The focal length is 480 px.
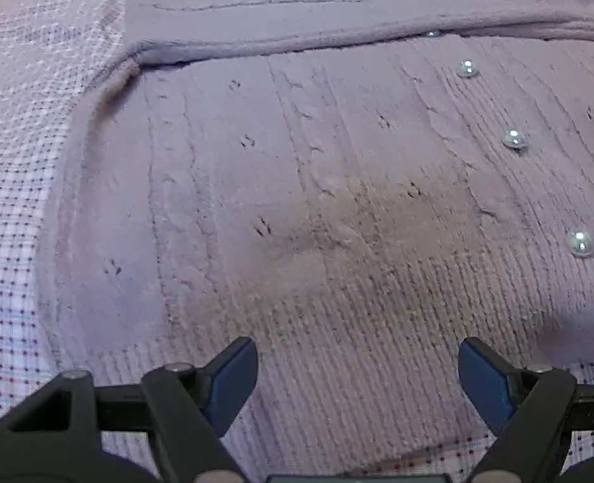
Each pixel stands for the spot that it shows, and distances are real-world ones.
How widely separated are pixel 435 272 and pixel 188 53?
0.210 m

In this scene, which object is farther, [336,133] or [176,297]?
[336,133]

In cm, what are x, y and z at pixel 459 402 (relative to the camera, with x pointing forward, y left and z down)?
(15.3, -5.6, 5.8)

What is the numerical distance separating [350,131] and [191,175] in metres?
0.076

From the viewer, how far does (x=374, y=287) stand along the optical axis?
17.0 centimetres

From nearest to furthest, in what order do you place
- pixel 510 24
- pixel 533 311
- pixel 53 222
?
pixel 533 311
pixel 53 222
pixel 510 24

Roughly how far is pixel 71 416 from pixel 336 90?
206 mm

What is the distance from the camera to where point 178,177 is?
0.672 feet

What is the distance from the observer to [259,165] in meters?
0.206

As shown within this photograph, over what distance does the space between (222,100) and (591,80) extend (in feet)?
0.743

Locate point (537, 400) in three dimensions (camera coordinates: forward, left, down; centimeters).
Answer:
(7.7, -4.5, 3.1)

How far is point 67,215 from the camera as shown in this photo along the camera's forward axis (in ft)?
0.634

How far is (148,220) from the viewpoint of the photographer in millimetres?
192

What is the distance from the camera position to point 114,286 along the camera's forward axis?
17.7cm

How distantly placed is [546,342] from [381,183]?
0.305 feet

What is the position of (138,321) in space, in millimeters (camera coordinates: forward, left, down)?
(172, 61, 30)

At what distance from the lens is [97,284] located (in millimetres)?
177

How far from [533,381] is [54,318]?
16.8 cm

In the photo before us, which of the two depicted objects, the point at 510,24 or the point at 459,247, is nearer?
the point at 459,247

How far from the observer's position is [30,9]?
40.2cm

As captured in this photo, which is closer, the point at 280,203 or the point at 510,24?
the point at 280,203

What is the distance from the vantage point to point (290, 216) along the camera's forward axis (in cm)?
18.8

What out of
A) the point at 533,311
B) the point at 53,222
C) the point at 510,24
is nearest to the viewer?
the point at 533,311
